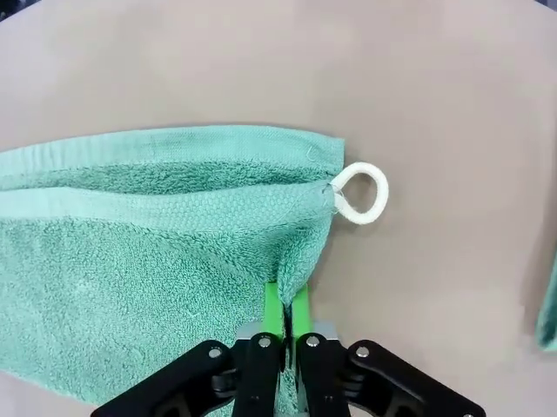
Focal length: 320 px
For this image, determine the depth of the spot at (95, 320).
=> 154 mm
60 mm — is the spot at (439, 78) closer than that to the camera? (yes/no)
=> No
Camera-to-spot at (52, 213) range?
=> 141 mm
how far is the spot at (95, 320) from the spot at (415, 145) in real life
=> 198 mm
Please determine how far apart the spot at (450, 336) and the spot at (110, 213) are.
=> 200 mm
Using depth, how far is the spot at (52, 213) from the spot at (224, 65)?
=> 122 mm
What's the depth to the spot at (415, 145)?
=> 143 mm
